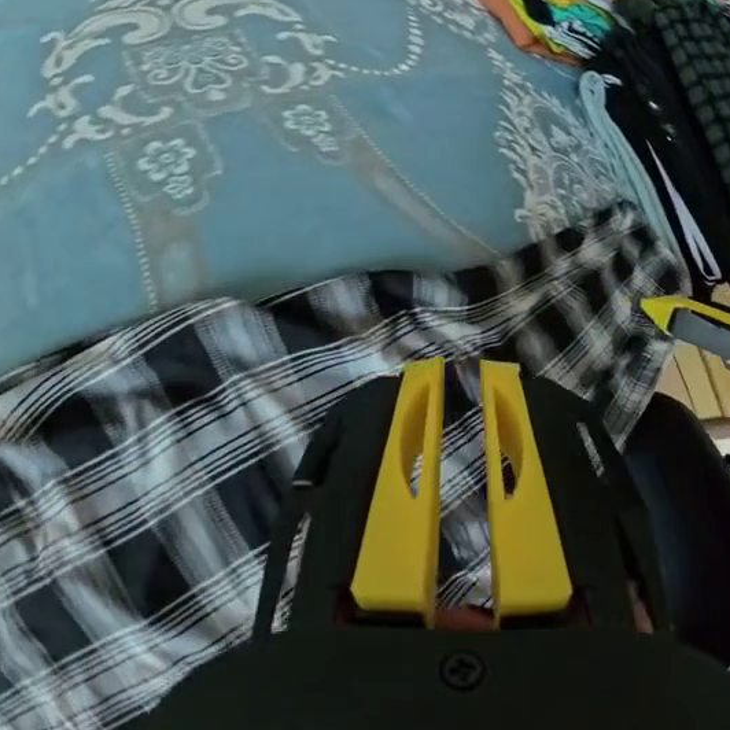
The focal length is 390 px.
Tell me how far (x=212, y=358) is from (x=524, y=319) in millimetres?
257

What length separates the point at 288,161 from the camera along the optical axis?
0.289 meters

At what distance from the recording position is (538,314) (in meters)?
0.332

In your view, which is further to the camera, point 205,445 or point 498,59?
point 498,59

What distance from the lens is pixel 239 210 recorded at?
268mm

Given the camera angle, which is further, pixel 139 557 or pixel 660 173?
pixel 660 173

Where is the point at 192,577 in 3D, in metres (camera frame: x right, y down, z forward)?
(-0.104, 0.116, 0.193)

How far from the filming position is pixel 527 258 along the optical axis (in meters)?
0.339

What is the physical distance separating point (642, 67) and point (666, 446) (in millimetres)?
547

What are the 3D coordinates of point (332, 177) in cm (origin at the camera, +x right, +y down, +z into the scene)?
(-3.2, -15.2, 30.0)

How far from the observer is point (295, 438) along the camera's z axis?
23.2 cm

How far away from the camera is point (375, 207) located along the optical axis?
1.009 ft

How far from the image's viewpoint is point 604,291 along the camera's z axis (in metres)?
0.371

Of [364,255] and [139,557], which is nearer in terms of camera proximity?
[139,557]

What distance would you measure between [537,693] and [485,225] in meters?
0.371

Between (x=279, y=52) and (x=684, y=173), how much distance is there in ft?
1.783

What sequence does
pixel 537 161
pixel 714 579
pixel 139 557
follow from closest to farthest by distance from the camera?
pixel 139 557 → pixel 714 579 → pixel 537 161

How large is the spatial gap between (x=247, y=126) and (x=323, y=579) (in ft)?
1.085

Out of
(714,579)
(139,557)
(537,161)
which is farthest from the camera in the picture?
(537,161)

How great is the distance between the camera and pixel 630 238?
421mm

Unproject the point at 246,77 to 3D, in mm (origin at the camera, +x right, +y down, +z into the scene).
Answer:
(-121, -254, 291)

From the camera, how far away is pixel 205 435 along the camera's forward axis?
0.717 feet

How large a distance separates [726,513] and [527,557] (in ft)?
1.508
